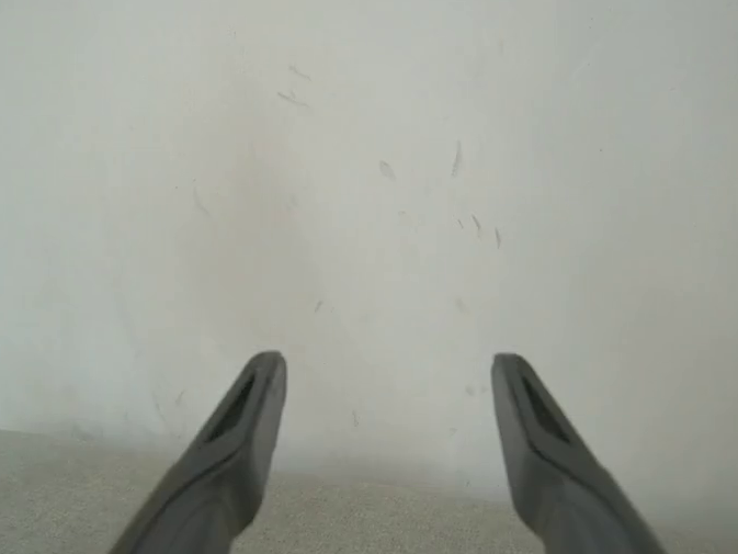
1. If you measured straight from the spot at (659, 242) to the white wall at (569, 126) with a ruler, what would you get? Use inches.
4.5 inches
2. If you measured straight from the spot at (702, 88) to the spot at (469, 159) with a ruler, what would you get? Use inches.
6.7 inches
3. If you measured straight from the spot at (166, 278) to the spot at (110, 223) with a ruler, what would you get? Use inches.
3.4 inches
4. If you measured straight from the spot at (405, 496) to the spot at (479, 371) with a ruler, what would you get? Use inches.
5.2 inches
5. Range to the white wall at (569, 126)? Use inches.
16.2 inches
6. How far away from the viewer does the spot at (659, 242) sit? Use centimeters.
41.1 centimeters
